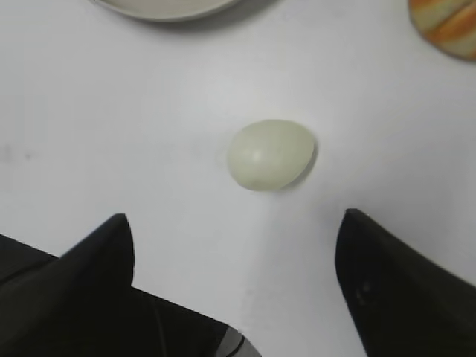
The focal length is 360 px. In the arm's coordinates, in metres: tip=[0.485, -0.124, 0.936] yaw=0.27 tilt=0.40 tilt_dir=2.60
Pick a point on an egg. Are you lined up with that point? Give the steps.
Egg: pixel (269, 155)
Spot straight below the gripper: (284, 180)
Error right in the image ≈ -0.010 m
Error up in the image ≈ 0.016 m
Image right, in the arm's axes = (cos(yaw), sin(yaw)) = (cos(0.27), sin(0.27)) = (0.964, 0.267)
Image up, in the arm's axes = (-sin(yaw), cos(yaw)) = (-0.267, 0.964)
Move = error right · image right + error up · image up = -0.010 · (0.964, 0.267) + 0.016 · (-0.267, 0.964) = (-0.014, 0.013) m
Target = tip + move = (0.485, -0.124) + (-0.014, 0.013) = (0.471, -0.111) m
Distance to move = √((-0.014)² + 0.013²) = 0.019 m
Lined up (within 0.02 m)? 0.019 < 0.02, so yes
